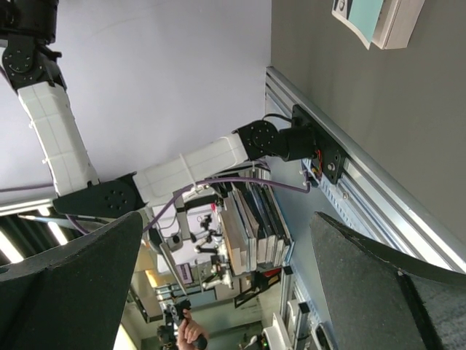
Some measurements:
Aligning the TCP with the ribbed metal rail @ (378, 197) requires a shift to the right.
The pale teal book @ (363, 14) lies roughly 29.0 cm from the fingertips.
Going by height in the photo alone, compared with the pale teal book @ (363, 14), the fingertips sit lower.
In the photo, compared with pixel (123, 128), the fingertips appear lower.
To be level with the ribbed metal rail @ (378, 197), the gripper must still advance 14.7 cm.
